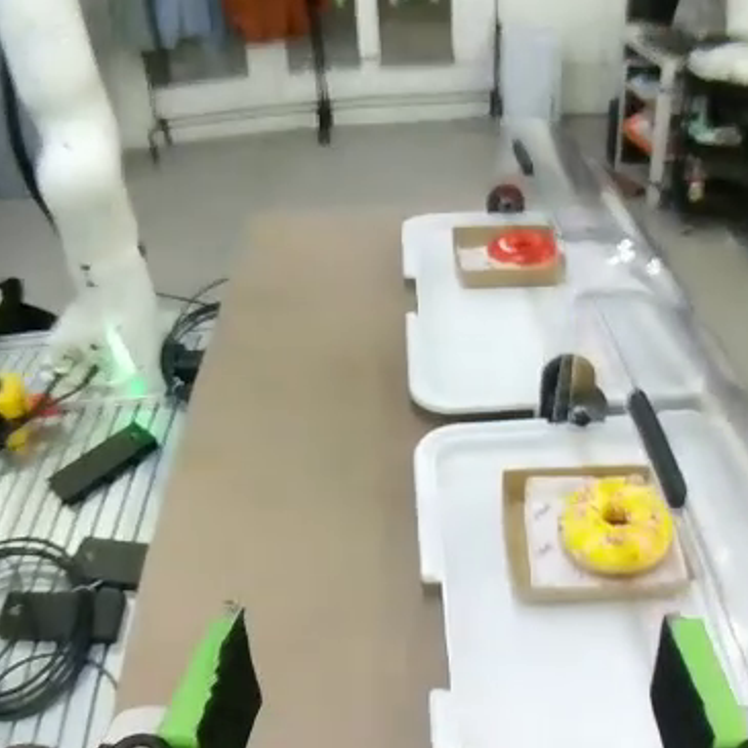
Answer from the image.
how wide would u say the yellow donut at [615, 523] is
0.092 meters.
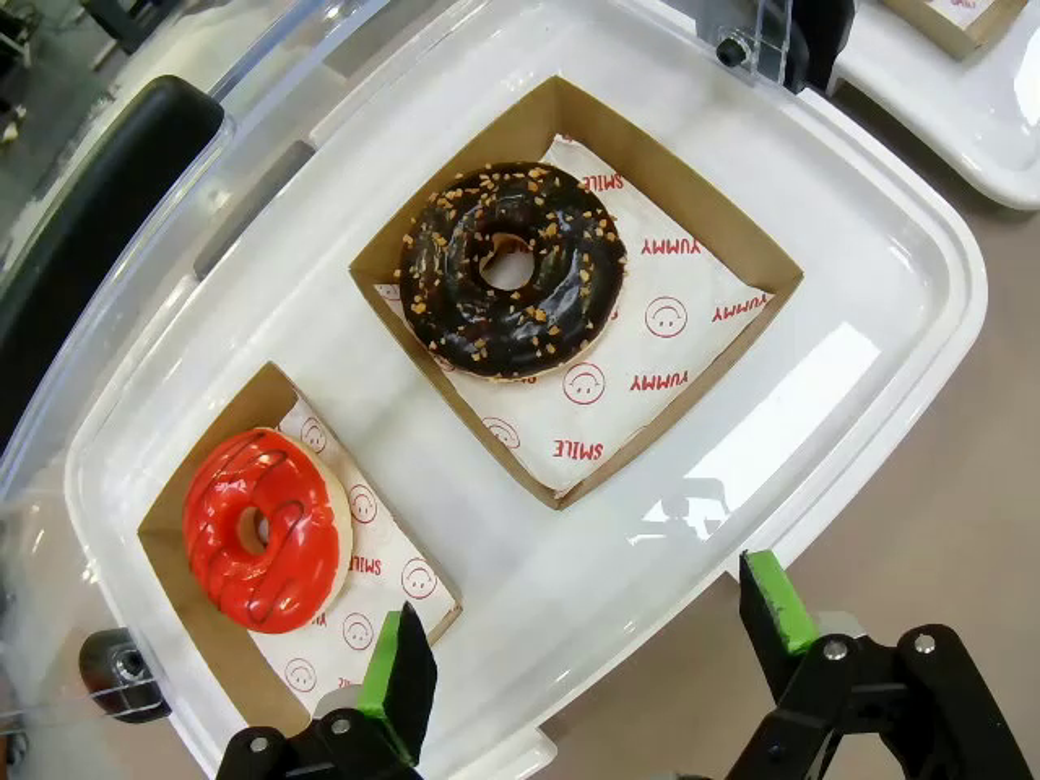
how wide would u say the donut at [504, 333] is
0.091 meters.
